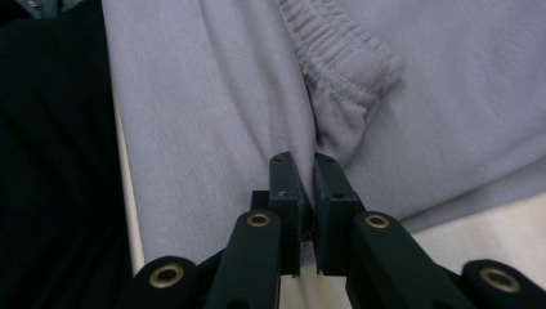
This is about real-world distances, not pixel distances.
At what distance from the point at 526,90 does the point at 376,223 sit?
0.102 metres

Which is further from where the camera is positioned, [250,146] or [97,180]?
[97,180]

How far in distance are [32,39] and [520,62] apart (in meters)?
0.355

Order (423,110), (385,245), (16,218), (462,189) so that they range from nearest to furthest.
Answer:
(385,245)
(462,189)
(423,110)
(16,218)

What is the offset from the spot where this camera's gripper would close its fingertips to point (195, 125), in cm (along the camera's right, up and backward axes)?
(-4.2, 1.9, -0.7)

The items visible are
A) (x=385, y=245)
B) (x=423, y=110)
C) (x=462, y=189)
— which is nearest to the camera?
(x=385, y=245)

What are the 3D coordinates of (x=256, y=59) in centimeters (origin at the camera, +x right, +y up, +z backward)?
(-0.7, 4.3, -12.7)

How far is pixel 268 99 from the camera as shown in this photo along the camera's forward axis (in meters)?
0.114

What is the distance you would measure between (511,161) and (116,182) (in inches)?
10.52

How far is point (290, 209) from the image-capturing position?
73 millimetres

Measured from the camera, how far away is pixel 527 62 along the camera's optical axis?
12.3 cm

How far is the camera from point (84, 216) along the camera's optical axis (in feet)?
0.766

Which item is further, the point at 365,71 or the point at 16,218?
the point at 16,218

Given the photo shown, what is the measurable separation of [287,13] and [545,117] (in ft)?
0.397

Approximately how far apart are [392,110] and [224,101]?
7.6 centimetres

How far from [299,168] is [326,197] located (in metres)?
0.022

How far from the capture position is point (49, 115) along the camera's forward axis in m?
0.232

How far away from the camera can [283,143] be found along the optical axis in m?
0.104

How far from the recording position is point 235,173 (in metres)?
0.105

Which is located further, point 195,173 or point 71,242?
point 71,242

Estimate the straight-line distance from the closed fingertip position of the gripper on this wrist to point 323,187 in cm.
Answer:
3.2

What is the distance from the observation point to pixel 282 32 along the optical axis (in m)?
0.136

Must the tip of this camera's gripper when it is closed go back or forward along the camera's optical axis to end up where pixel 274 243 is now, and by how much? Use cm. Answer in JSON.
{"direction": "back", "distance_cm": 5.2}

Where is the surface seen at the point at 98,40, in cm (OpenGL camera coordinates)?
(-15.9, 10.4, -25.4)

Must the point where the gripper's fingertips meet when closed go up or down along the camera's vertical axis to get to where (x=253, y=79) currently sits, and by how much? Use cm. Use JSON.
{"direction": "up", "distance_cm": 3.9}

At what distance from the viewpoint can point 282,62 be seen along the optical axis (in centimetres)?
12.3

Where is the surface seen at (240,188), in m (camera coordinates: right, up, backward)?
(-0.012, -0.012, -0.102)
